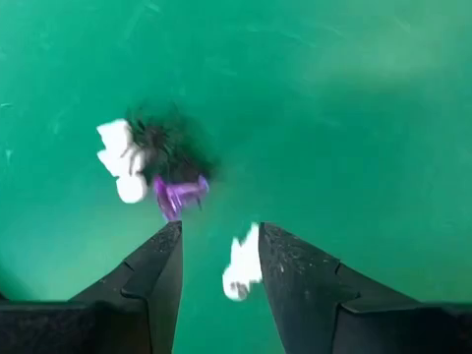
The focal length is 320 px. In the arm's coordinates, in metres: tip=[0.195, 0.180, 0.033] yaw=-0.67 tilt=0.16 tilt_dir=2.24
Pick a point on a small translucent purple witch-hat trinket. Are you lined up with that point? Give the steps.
Small translucent purple witch-hat trinket: at (175, 195)
Going straight down, the gripper lands at: (228, 196)
Error right in the image ≈ -0.022 m
Error up in the image ≈ 0.003 m
Image right, in the arm's axes = (cos(yaw), sin(yaw)) = (cos(-0.67), sin(-0.67)) = (0.784, -0.621)
Image up, in the arm's axes = (-sin(yaw), cos(yaw)) = (0.621, 0.784)
Move = error right × image right + error up × image up = -0.022 × (0.784, -0.621) + 0.003 × (0.621, 0.784) = (-0.015, 0.016) m
Goal = tip + move = (0.195, 0.180) + (-0.015, 0.016) = (0.180, 0.196) m
Length of the move = √((-0.015)² + 0.016²) = 0.022 m
Lined up (within 0.02 m)? 0.022 ≥ 0.02, so no
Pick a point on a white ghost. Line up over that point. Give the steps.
White ghost: at (243, 271)
Going straight down, the gripper lands at: (228, 196)
Error right in the image ≈ 0.009 m
Error up in the image ≈ -0.040 m
Image right, in the arm's axes = (cos(yaw), sin(yaw)) = (cos(-0.67), sin(-0.67)) = (0.784, -0.621)
Image up, in the arm's axes = (-sin(yaw), cos(yaw)) = (0.621, 0.784)
Move = error right × image right + error up × image up = 0.009 × (0.784, -0.621) + (-0.040) × (0.621, 0.784) = (-0.018, -0.037) m
Goal = tip + move = (0.195, 0.180) + (-0.018, -0.037) = (0.177, 0.143) m
Length of the move = √((-0.018)² + (-0.037)²) = 0.041 m
Lined up to begin with (within 0.02 m)? 0.041 ≥ 0.02, so no
